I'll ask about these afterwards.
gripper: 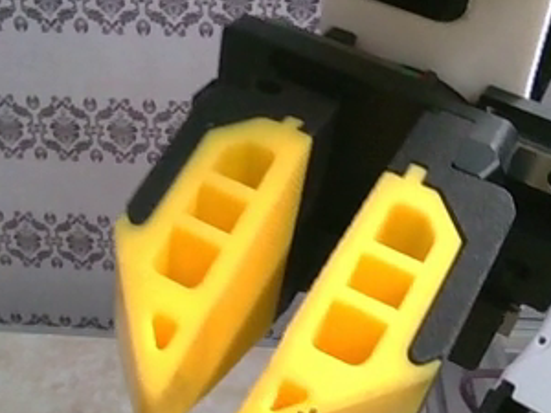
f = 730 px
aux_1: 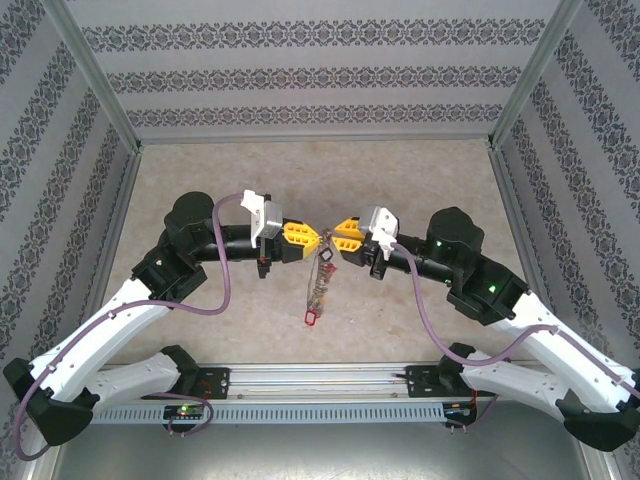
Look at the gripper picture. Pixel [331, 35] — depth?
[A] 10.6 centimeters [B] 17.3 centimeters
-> [B]
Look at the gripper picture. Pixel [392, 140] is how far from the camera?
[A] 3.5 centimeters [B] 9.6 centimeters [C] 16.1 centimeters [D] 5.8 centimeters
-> [C]
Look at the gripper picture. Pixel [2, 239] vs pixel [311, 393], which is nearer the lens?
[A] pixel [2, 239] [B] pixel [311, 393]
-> [B]
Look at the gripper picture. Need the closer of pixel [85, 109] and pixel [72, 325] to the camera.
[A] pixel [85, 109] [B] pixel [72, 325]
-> [A]
